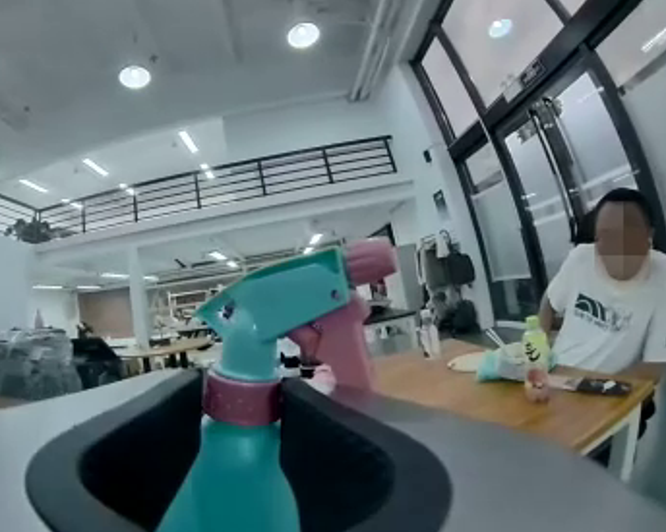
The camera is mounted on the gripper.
Q: For this image, is the camera closer to the pink collar or not, when compared with pixel 483,204?
A: Yes
Q: the camera and pixel 461,91 less than 7 m apart?
A: Yes
Q: Estimate how far from the lens pixel 248,358 is.
A: Roughly 0.1 m
